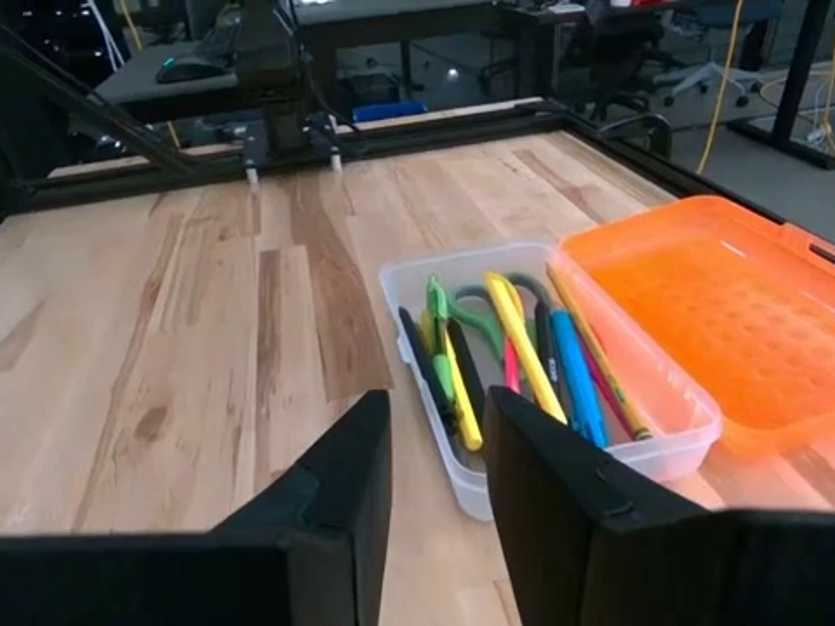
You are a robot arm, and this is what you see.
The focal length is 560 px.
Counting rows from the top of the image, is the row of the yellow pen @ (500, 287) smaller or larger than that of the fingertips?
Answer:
smaller
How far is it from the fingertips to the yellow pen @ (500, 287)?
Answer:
~280 mm
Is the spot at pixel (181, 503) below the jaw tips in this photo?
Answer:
yes
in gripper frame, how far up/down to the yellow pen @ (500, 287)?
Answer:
down: 60 mm
